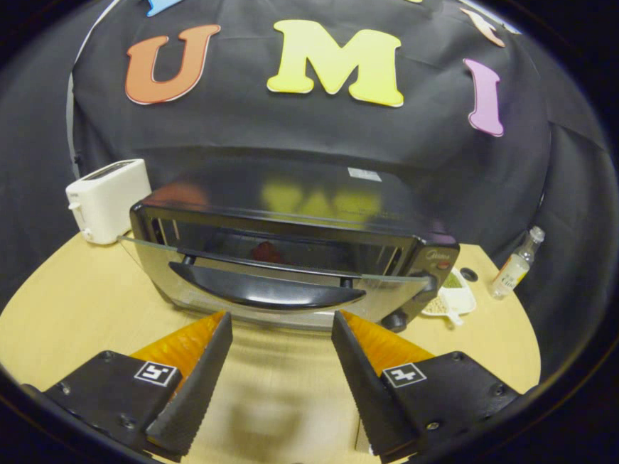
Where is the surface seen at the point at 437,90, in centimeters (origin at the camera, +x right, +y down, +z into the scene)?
(37.5, -44.3, 43.5)

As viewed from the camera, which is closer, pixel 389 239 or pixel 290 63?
pixel 389 239

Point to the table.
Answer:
(74, 308)

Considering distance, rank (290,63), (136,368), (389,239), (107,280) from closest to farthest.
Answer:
(136,368) → (389,239) → (107,280) → (290,63)

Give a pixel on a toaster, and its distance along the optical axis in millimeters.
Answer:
[108,200], 334 millimeters

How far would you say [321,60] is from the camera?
42.2cm

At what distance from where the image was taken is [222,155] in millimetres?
533

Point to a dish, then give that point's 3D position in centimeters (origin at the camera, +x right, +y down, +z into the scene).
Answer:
[455,299], at (28.4, 14.9, 35.5)

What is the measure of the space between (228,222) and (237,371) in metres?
0.21

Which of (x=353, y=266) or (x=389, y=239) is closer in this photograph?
(x=389, y=239)

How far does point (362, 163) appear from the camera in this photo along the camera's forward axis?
21.85 inches

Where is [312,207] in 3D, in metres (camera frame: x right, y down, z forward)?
(0.003, -0.027, 0.216)

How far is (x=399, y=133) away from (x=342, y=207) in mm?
446

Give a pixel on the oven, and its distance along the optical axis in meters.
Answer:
(288, 251), 0.390 meters

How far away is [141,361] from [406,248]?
213 mm

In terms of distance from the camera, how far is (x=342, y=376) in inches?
9.28

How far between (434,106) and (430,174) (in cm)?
23.1

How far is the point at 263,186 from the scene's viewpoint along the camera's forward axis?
0.827 feet

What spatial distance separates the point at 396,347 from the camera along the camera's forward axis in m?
0.10

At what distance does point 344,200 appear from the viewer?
24.0cm

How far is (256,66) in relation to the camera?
421 millimetres
